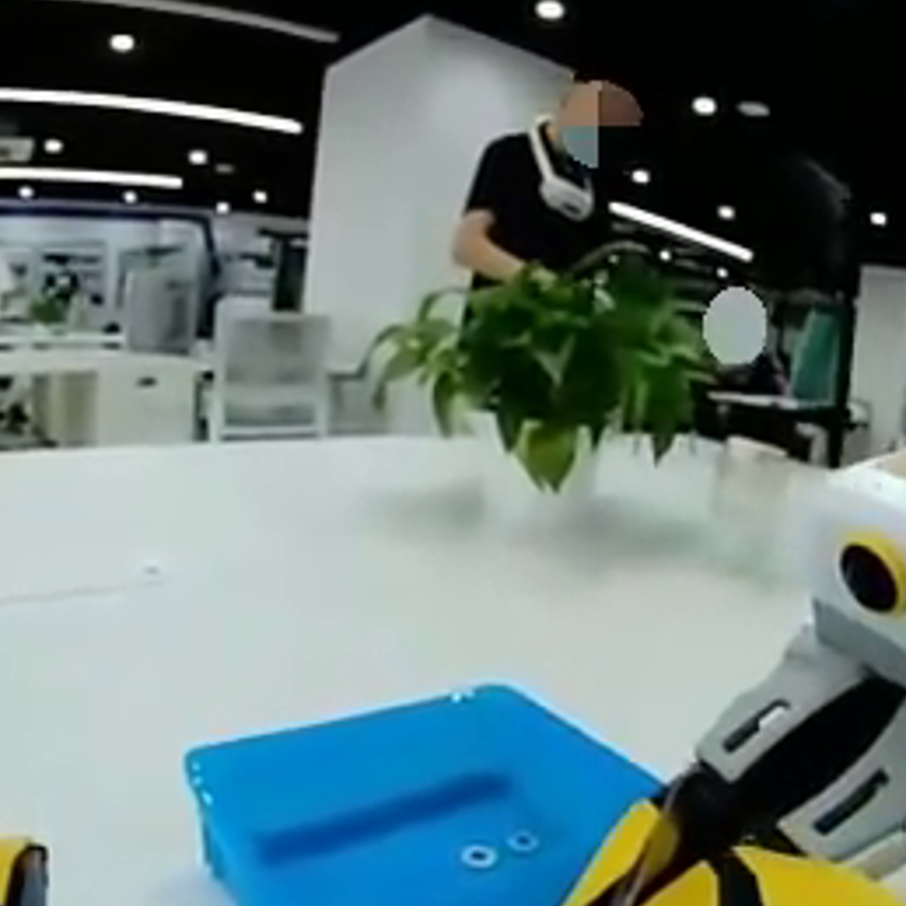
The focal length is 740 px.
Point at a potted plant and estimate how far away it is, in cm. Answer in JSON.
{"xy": [585, 355], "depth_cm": 73.1}
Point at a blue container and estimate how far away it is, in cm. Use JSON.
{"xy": [400, 848], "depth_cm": 30.2}
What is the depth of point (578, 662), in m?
0.51
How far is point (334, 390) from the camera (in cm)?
305.8
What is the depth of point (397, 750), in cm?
32.6
